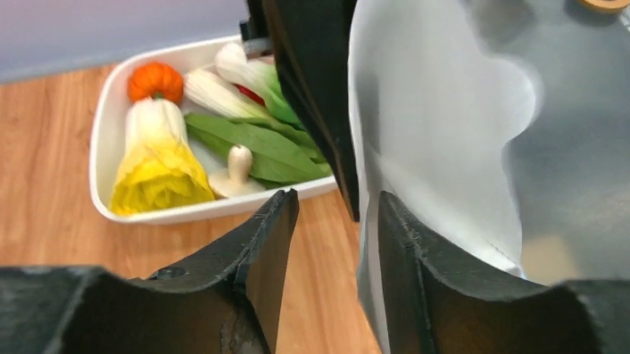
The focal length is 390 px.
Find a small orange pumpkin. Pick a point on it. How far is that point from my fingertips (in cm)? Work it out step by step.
Where the fingertips would meet: pixel (333, 199), depth ≈ 14.9 cm
Small orange pumpkin: pixel (155, 81), depth ≈ 56.3 cm
Ahead = object depth - fingertip depth = 56.3 - 14.9 = 41.4 cm
Right of the fingertips ≈ -26.4 cm
Down from the fingertips ≈ -12.4 cm
Straight-line distance = sqrt(ahead^2 + right^2 + down^2) = sqrt(41.4^2 + (-26.4)^2 + (-12.4)^2) = 50.6 cm
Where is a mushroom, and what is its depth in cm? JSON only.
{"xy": [231, 184], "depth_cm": 50.1}
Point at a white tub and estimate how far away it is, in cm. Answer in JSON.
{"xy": [189, 56], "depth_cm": 59.5}
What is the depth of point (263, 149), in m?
0.507
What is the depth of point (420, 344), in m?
0.074
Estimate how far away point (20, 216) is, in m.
0.542
